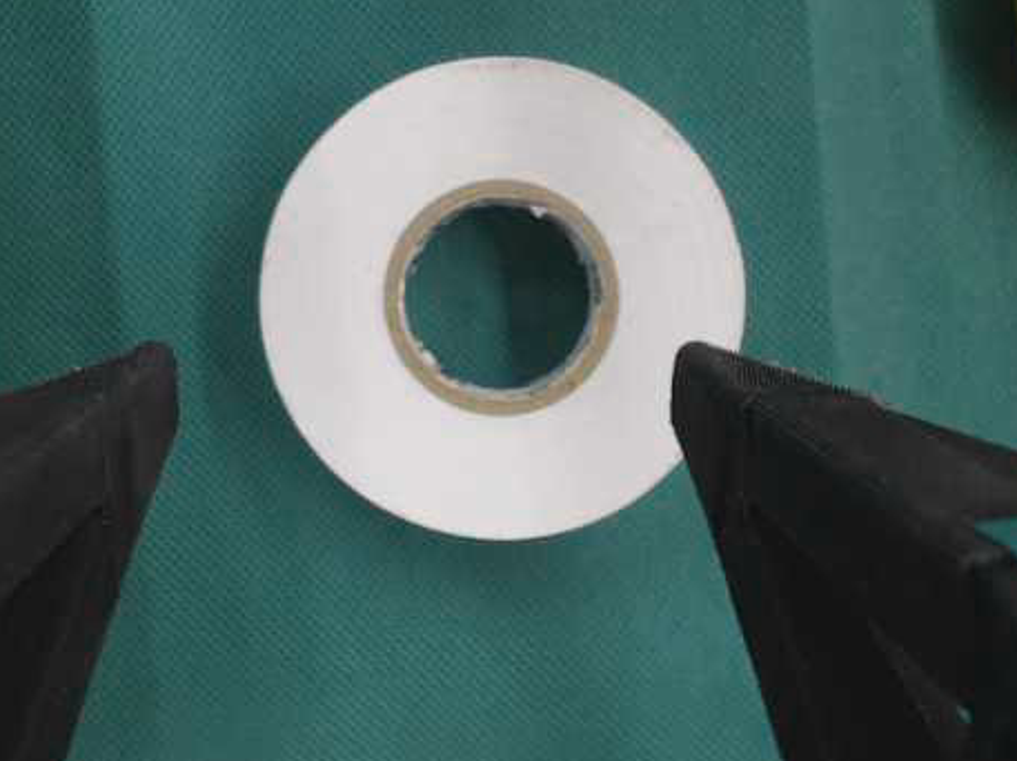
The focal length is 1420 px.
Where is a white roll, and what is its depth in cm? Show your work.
Position in the image: (550, 455)
Opposite edges: (387, 510), (605, 81)
Apparent span = sqrt((605 - 387)^2 + (510 - 81)^2) = 481 px
Actual span: about 7.5 cm
Depth = focal length * actual span / apparent span = 1420 * 7.5 / 481 = 22.1 cm
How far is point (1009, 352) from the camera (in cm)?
24.0
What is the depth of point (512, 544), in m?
0.24
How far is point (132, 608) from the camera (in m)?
0.24
